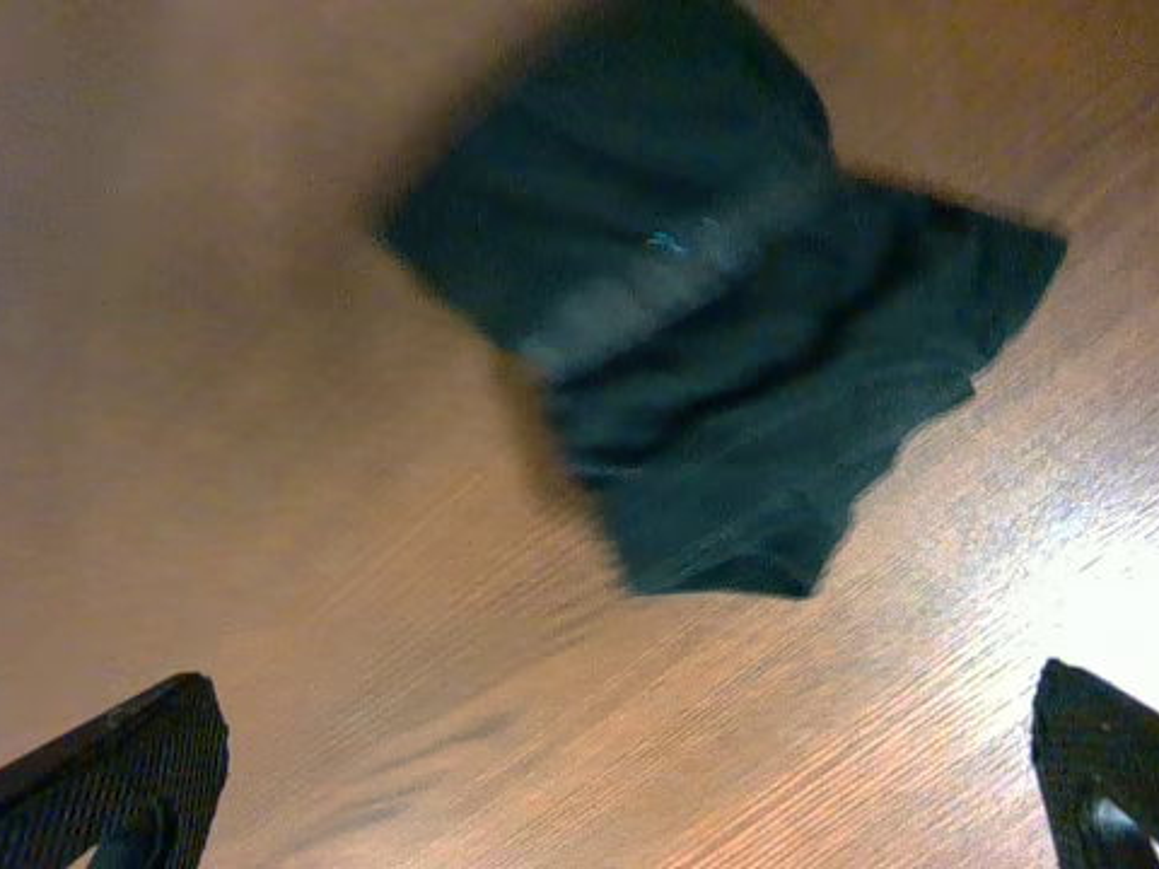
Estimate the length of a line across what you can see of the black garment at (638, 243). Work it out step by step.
Actual span ≈ 15.6 cm
Opposite edges: (486, 119), (894, 452)
Apparent span = √((894 − 486)² + (452 − 119)²) = 527 px
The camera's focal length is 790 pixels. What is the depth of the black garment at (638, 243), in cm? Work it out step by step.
Distance from the camera = focal length × actual span ÷ apparent span = 790 × 15.6 ÷ 527 = 23.4 cm
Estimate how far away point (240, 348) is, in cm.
25.2
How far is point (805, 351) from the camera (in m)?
0.228
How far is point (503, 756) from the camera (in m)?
0.257
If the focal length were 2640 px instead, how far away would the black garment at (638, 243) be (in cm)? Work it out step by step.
Distance from the camera = focal length × actual span ÷ apparent span = 2640 × 15.6 ÷ 527 = 78.1 cm
